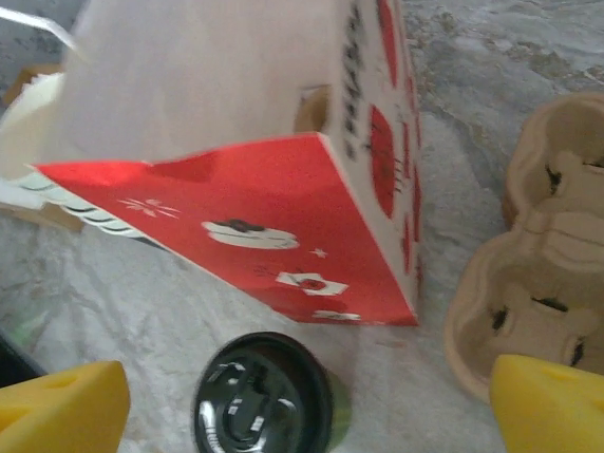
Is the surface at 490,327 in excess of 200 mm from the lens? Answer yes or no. yes
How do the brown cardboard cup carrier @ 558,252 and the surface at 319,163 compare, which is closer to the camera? the surface at 319,163
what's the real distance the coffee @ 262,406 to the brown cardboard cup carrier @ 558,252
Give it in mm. approximately 193 mm
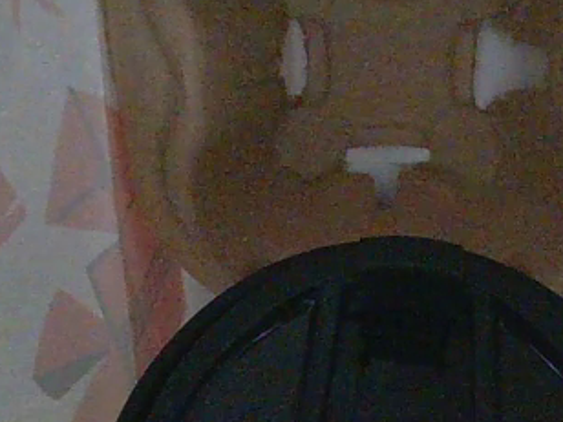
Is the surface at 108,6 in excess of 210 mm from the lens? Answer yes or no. no
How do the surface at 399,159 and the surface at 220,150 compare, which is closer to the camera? the surface at 220,150
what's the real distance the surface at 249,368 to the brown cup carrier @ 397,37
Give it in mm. approximately 105 mm
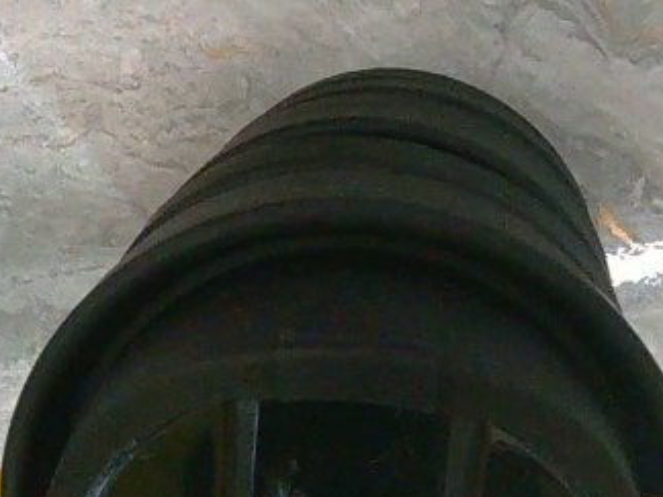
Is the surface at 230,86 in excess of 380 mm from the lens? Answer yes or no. no
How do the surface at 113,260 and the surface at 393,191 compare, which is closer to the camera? the surface at 393,191
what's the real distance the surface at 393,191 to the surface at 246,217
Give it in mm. approximately 17 mm
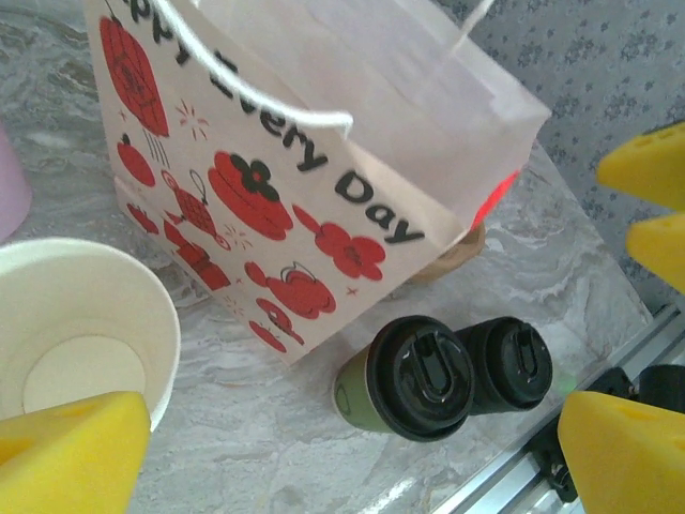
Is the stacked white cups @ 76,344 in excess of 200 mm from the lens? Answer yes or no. yes
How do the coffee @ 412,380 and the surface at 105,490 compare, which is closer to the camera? the surface at 105,490
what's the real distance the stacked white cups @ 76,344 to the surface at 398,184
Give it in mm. approximately 208 mm
